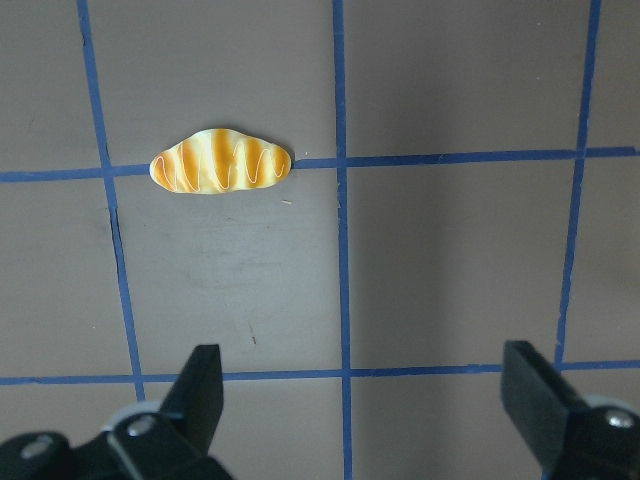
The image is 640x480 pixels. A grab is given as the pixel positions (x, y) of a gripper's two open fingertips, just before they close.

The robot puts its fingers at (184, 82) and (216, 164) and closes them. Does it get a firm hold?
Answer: No

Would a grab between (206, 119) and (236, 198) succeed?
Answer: Yes

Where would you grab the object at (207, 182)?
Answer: [[220, 118], [224, 200]]

